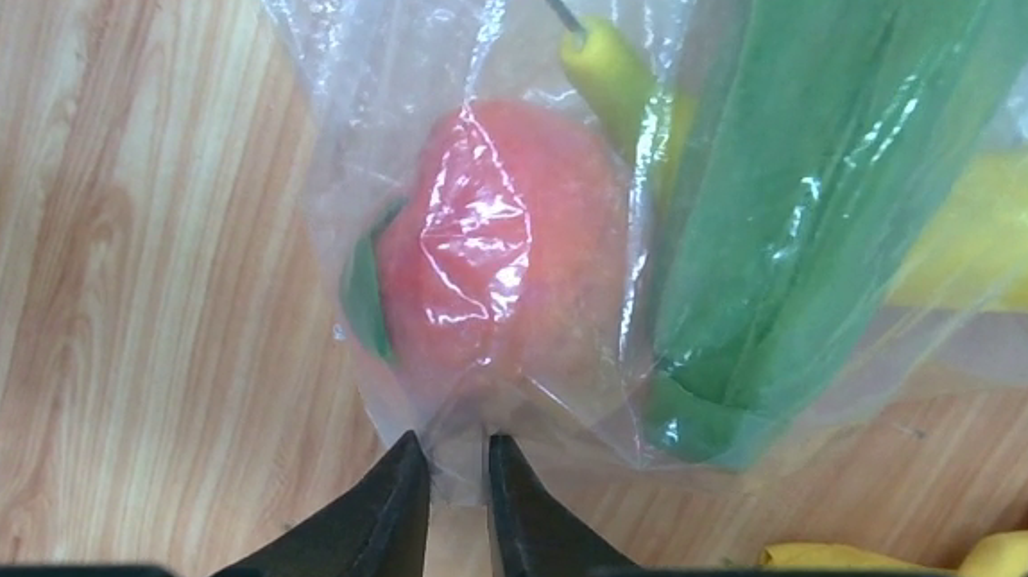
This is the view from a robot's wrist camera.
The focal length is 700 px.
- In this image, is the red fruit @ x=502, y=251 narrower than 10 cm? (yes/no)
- Yes.
